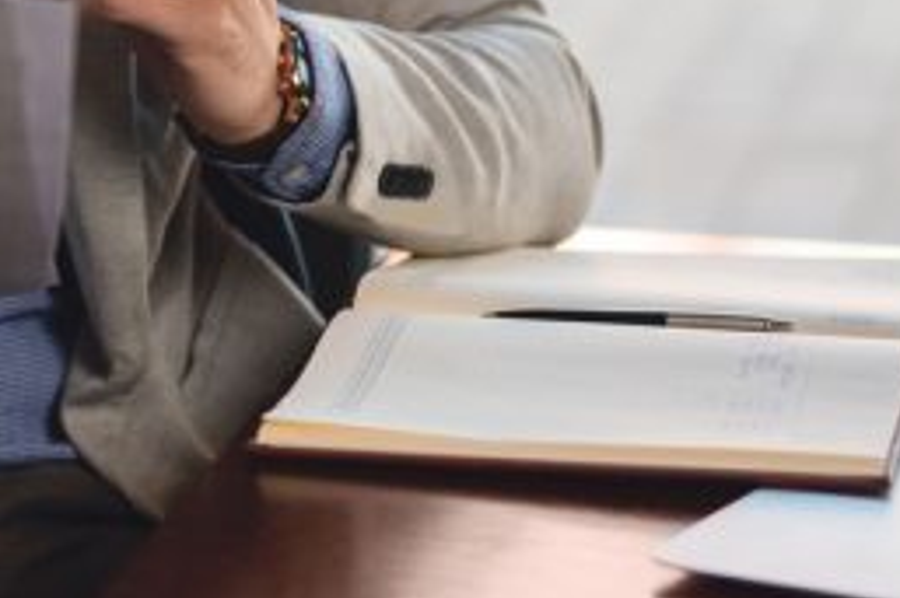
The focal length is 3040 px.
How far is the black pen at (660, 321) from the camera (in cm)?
142.2
